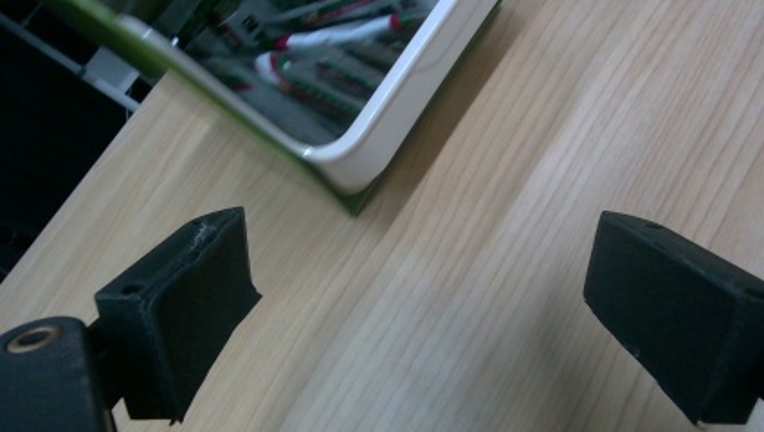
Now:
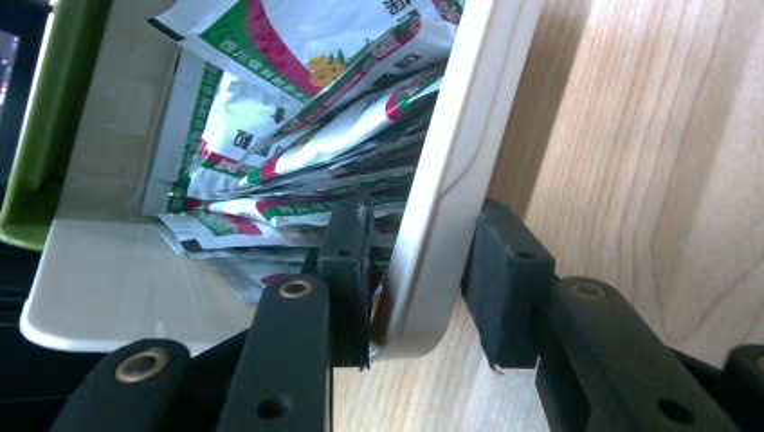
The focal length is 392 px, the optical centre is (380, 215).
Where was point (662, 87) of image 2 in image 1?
[736, 128]
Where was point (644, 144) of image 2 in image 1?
[712, 168]
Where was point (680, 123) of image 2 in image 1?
[749, 158]
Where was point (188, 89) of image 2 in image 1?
out of view
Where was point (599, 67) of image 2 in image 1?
[679, 100]
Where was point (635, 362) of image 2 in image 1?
on the gripper
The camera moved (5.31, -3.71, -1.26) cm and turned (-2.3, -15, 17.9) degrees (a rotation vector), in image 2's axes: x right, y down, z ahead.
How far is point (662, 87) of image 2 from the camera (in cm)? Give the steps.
In image 1: (736, 128)
Lens distortion: small
With the camera's turn undone = (736, 128) rotated by (2.3, 15, -17.9) degrees = (925, -87)
Disparity in x = 925 - 662 = 263 px
Pixels from centre = 925 - 380 = 545 px
Depth = (focal length * move right - pixels from centre * move ahead) / disparity = (392 * 5.31 - 545 * (-1.26)) / 263 = (2081.52 - (-686.7)) / 263 = 2768.22 / 263 = 10.5 cm
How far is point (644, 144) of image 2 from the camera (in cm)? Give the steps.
In image 1: (712, 168)
Lens distortion: small
With the camera's turn undone = (712, 168) rotated by (2.3, 15, -17.9) degrees = (900, -20)
Disparity in x = 900 - 644 = 256 px
Pixels from centre = 900 - 380 = 520 px
Depth = (focal length * move right - pixels from centre * move ahead) / disparity = (392 * 5.31 - 520 * (-1.26)) / 256 = (2081.52 - (-655.2)) / 256 = 2736.72 / 256 = 10.7 cm
